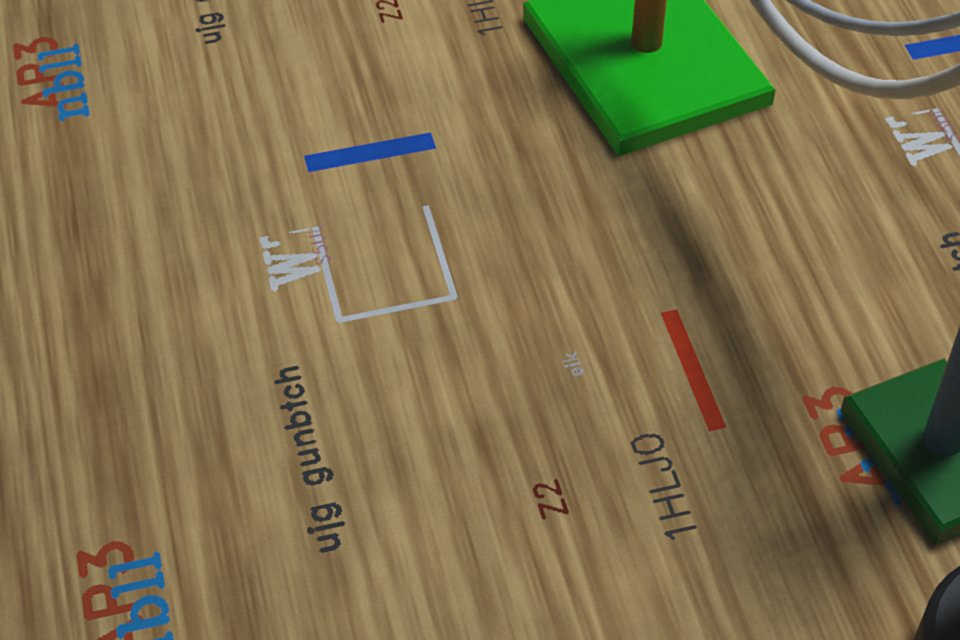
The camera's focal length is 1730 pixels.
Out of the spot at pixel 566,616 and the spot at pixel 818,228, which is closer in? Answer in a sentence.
The spot at pixel 566,616 is in front.
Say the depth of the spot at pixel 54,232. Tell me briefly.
Around 0.857 meters.
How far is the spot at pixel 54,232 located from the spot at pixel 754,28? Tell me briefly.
0.389 meters or so.
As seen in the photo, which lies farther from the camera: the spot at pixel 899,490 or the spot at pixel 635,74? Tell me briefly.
The spot at pixel 635,74.
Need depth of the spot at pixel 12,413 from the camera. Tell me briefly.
About 0.788 meters from the camera.
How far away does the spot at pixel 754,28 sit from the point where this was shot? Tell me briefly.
About 0.947 meters.
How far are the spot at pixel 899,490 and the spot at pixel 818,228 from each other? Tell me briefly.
Best guess: 0.157 meters.
